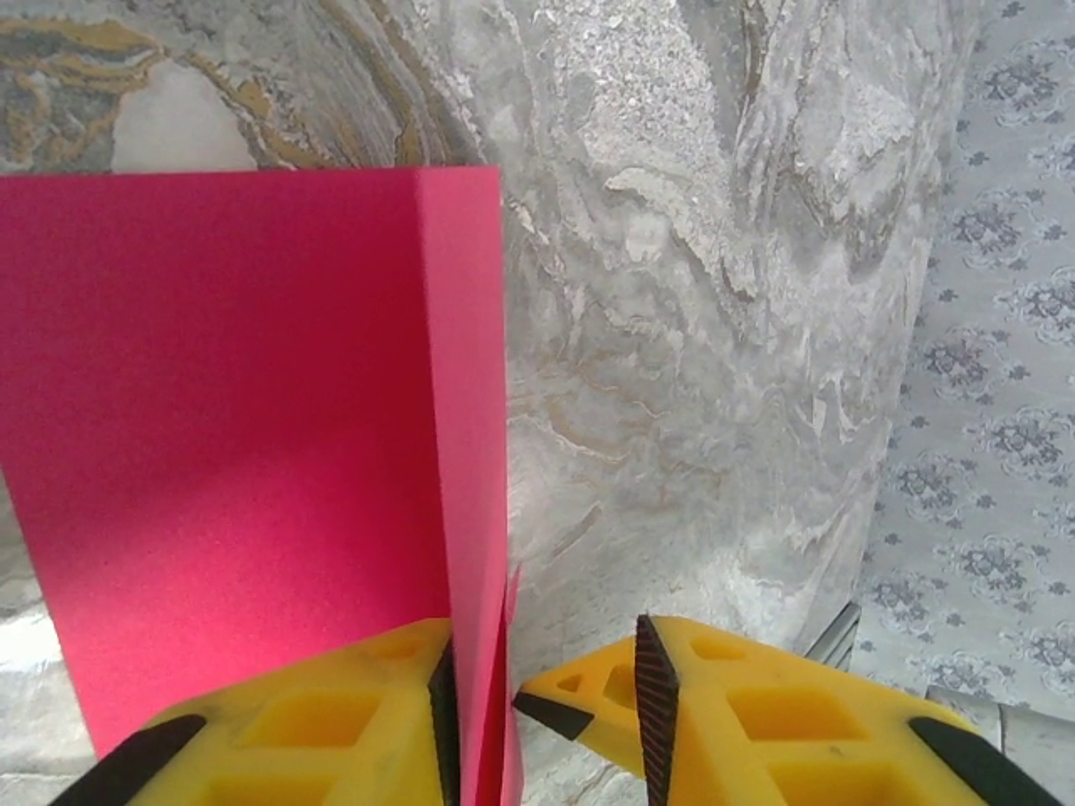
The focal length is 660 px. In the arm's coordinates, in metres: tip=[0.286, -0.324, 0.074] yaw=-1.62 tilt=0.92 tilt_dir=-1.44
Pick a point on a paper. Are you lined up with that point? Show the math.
Paper: at (235, 439)
Where the gripper would land if lowered vertically: (409, 578)
Error right in the picture ~ -0.018 m
Error up in the picture ~ 0.027 m
Picture right, in the arm's axes = (cos(yaw), sin(yaw)) = (cos(-1.62), sin(-1.62)) = (-0.049, -0.999)
Picture up, in the arm's axes = (-sin(yaw), cos(yaw)) = (0.999, -0.049)
Move = error right * picture right + error up * picture up = -0.018 * (-0.049, -0.999) + 0.027 * (0.999, -0.049) = (0.028, 0.017) m
Goal = tip + move = (0.286, -0.324) + (0.028, 0.017) = (0.314, -0.307) m
Length of the move = sqrt(0.028**2 + 0.017**2) = 0.033 m
Lined up (within 0.02 m)? 0.033 >= 0.02, so no
